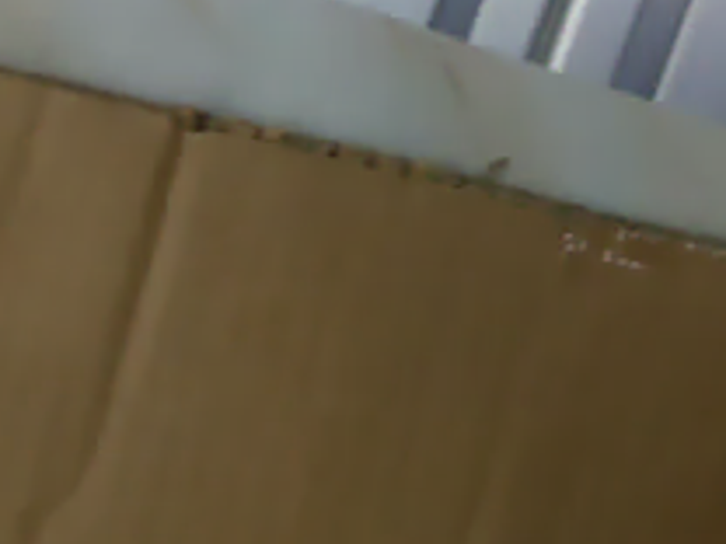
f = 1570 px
camera depth of pixel [5, 1] - 33 centimetres
pixel [490, 486] distance from lens - 32 centimetres
pixel [490, 169] depth value - 33 centimetres
lens-to-pixel [486, 367] distance - 32 centimetres
